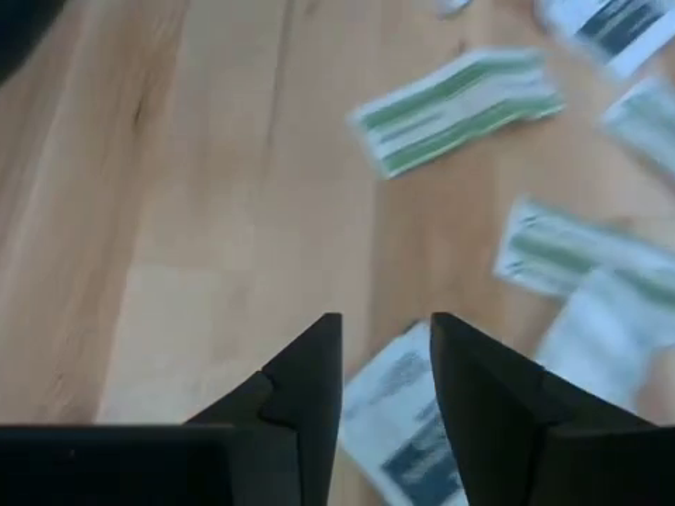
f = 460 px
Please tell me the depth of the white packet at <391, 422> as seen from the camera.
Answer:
Looking through the camera, the white packet at <391, 422> is about 145 millimetres away.
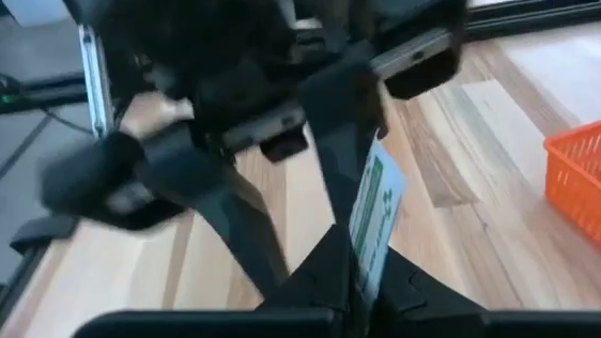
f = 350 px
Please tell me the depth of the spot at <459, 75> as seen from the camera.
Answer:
Looking through the camera, the spot at <459, 75> is about 440 millimetres away.
